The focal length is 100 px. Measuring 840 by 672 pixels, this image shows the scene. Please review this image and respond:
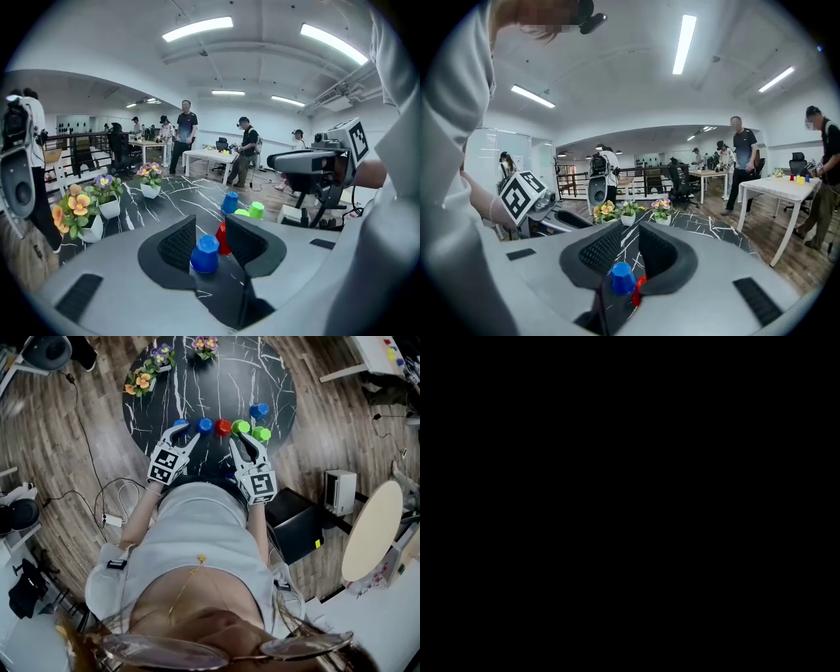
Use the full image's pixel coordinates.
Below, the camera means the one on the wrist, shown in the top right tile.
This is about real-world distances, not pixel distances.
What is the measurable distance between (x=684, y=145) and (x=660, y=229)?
15.080 ft

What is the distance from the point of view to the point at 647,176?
10.655ft

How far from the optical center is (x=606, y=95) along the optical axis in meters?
2.444

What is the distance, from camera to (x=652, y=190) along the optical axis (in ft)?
10.541

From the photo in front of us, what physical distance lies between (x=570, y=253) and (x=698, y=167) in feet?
10.584

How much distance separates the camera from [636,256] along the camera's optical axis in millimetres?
302

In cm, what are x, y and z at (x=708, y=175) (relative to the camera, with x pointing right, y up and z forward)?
(183.0, -8.3, 198.1)

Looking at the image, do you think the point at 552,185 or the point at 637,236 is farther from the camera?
the point at 552,185

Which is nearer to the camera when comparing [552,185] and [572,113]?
[572,113]

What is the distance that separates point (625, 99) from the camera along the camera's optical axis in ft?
8.089

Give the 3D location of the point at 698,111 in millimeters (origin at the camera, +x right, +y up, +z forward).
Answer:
(2069, 1811, 2366)

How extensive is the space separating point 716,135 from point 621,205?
560.0 cm

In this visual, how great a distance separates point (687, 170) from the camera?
8.488 feet

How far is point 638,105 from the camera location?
2490mm

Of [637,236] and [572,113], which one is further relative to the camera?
[572,113]

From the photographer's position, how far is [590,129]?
2.835 meters

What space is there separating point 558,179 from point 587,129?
2169 mm
